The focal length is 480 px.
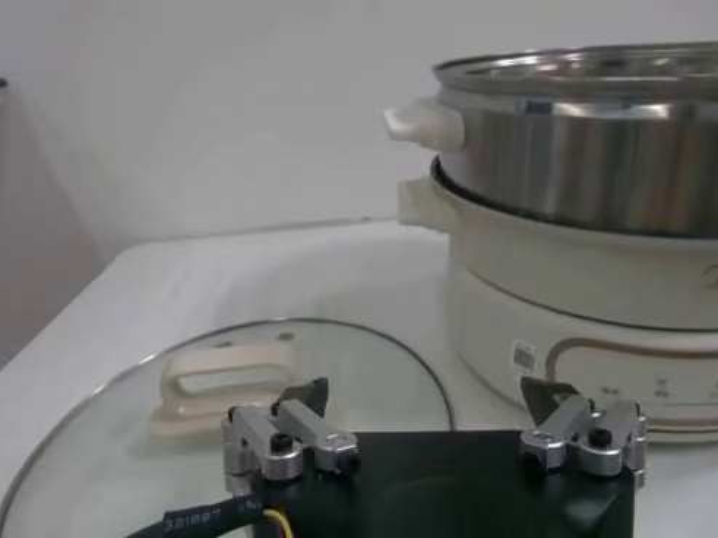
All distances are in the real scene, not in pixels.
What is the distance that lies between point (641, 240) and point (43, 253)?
75.3 centimetres

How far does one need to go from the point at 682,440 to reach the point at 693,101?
19.9cm

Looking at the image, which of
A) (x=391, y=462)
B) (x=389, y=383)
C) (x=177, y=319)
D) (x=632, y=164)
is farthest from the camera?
(x=177, y=319)

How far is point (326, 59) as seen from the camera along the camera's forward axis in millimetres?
596

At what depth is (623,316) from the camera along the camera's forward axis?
25.2 cm

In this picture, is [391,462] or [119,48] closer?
[391,462]

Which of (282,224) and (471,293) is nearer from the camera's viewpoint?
(471,293)

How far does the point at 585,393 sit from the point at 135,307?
447 mm

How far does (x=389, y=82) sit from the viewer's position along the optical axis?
23.94 inches

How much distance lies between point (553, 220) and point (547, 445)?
0.449 ft

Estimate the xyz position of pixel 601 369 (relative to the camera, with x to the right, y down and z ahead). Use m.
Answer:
(0.142, 0.059, 0.269)

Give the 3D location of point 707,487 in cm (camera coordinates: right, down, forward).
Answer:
(20.2, 12.7, 25.8)

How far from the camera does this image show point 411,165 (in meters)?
0.656

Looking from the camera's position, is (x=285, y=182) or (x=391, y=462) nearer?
(x=391, y=462)

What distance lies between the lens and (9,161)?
2.134 ft

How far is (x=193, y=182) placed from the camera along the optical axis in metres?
0.663

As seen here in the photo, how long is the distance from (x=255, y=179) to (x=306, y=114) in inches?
4.39

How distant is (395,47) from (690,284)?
47.2cm

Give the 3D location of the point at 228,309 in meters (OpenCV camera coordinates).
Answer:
(-0.132, 0.041, 0.505)

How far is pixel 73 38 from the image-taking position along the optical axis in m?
0.589

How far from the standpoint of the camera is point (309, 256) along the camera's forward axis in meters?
0.604

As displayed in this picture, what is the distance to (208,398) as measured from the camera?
0.318 meters

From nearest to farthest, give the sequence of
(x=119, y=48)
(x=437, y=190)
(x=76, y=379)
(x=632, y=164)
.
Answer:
(x=632, y=164) → (x=437, y=190) → (x=76, y=379) → (x=119, y=48)
